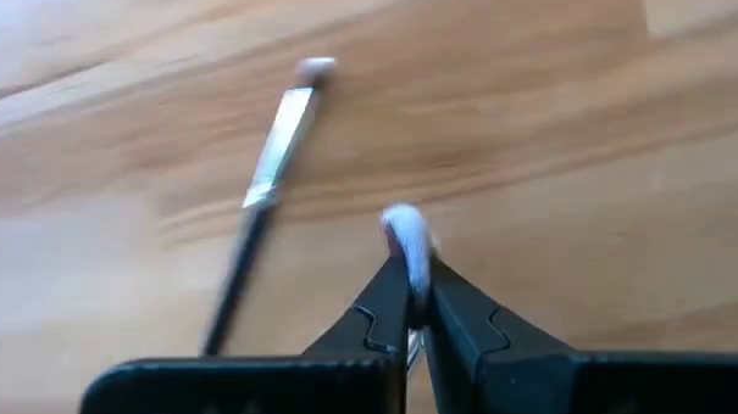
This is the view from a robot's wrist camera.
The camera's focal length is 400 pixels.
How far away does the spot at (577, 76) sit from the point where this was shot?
11.7 centimetres

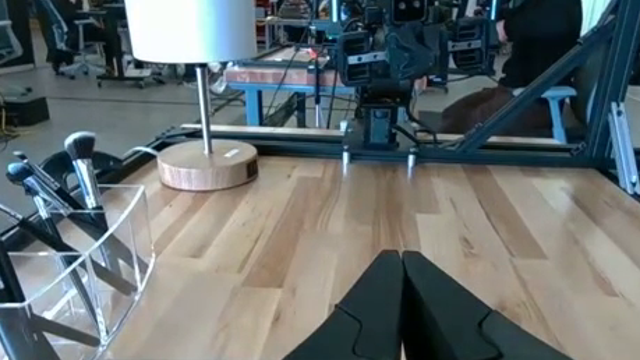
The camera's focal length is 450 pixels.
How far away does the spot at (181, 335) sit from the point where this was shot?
35.4 centimetres

